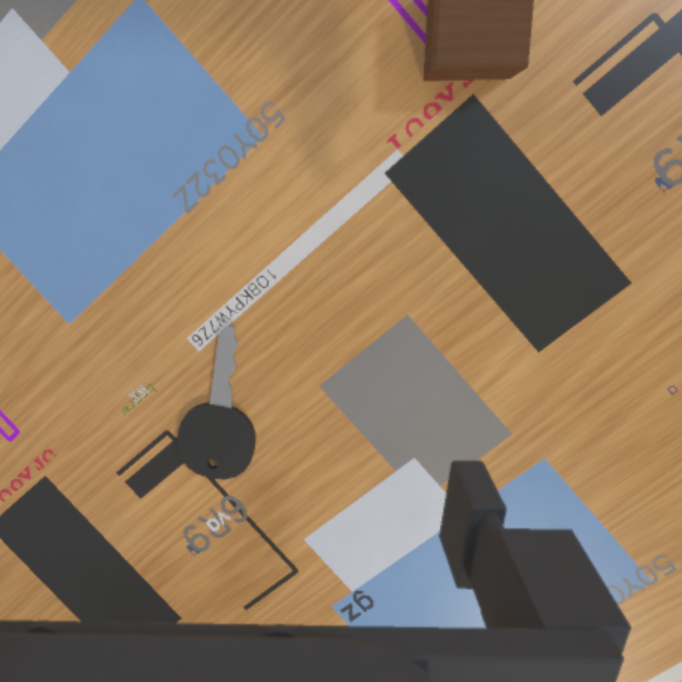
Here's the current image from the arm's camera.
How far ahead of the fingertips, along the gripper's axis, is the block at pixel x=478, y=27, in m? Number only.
0.075

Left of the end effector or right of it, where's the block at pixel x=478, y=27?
right

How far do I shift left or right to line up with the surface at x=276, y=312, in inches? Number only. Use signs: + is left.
-0.8

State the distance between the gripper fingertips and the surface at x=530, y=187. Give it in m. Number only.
0.140

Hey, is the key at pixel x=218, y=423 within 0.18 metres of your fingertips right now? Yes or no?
yes

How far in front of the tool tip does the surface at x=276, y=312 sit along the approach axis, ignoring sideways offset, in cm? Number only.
9.0

